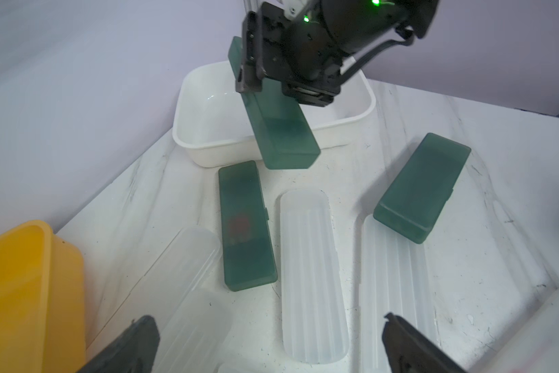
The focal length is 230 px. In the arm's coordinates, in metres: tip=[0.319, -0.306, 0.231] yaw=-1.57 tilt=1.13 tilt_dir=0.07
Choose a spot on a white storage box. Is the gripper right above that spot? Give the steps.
White storage box: at (201, 146)
Spot straight below the gripper: (301, 365)
Offset right in the image ≈ -0.145 m
Offset up in the image ≈ 0.282 m
Image right, in the arm's axes = (cos(yaw), sin(yaw)) = (cos(-1.57), sin(-1.57)) = (0.001, -1.000)
Image up, in the arm's axes = (-sin(yaw), cos(yaw)) = (1.000, 0.001)
Move = offset right · image right + offset up · image up = -0.145 · (0.001, -1.000) + 0.282 · (1.000, 0.001) = (0.282, 0.145) m
New position = tip + move = (0.319, -0.306) + (0.282, 0.145) = (0.601, -0.161) m
Distance to move = √(0.282² + 0.145²) = 0.317 m
Lined up (within 0.02 m)? 0.317 ≥ 0.02, so no
